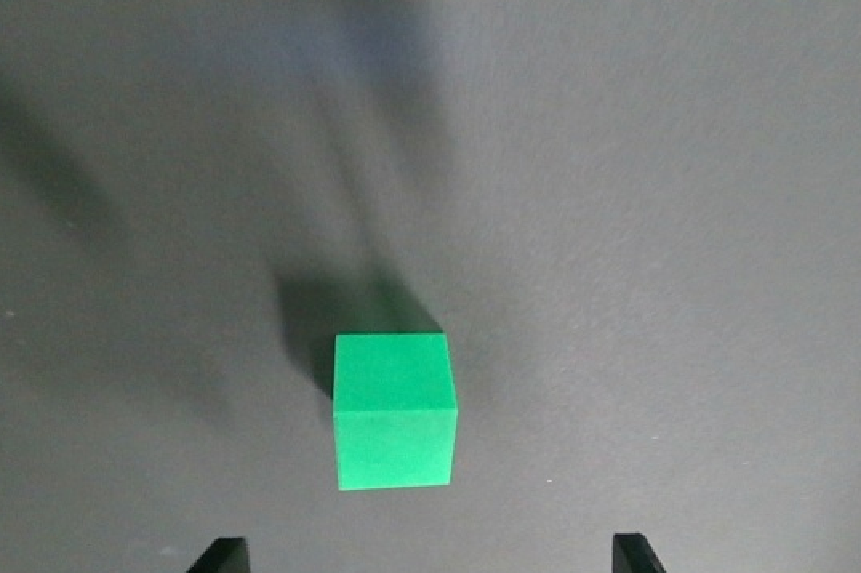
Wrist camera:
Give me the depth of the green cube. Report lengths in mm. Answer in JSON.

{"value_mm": 174}

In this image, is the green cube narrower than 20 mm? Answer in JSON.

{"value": false}

